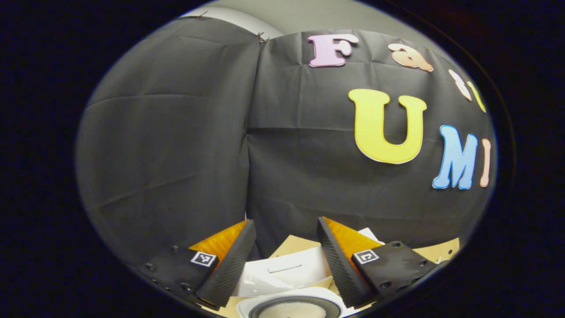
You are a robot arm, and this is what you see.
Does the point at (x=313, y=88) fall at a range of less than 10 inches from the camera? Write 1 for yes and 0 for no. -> 0
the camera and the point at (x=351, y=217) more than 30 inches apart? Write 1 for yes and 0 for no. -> 0
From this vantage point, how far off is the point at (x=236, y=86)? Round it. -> Estimated at 24 inches.
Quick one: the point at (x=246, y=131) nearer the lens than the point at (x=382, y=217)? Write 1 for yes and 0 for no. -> 0
